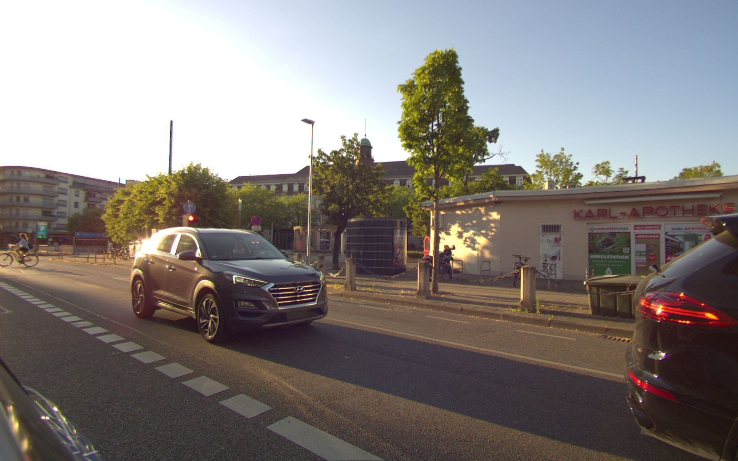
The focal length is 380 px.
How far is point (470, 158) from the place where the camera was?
11.8 m

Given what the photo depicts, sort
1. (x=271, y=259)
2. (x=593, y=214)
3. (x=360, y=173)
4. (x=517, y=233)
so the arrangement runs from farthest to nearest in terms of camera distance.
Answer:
(x=360, y=173) > (x=517, y=233) > (x=593, y=214) > (x=271, y=259)

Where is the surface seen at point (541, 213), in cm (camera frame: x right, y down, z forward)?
(824, -69, 1772)

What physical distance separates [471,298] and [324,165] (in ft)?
47.0

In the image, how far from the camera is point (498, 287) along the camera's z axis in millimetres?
13713

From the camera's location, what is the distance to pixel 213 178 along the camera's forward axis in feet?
98.7

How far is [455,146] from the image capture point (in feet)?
36.2

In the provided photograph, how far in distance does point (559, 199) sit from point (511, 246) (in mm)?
2909

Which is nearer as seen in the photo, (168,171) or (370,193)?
(370,193)

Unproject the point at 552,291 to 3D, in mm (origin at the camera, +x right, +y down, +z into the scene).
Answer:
(6171, 1981, 12523)

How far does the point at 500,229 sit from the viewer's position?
18353 mm

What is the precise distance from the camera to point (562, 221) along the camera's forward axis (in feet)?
56.8

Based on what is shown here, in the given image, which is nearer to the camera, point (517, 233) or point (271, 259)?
point (271, 259)

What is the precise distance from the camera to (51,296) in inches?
394

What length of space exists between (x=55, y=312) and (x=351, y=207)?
18.3 metres

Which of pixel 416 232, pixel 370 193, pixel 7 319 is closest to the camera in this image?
pixel 7 319

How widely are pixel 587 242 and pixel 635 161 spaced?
1108 inches

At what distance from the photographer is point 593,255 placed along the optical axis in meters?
16.7

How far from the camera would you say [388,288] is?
1312cm

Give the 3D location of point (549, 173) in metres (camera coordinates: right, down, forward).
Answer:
(15.94, -4.60, 32.81)

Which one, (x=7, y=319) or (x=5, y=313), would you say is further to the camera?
(x=5, y=313)

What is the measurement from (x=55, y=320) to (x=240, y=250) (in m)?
3.51

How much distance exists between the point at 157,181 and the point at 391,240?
23085 millimetres
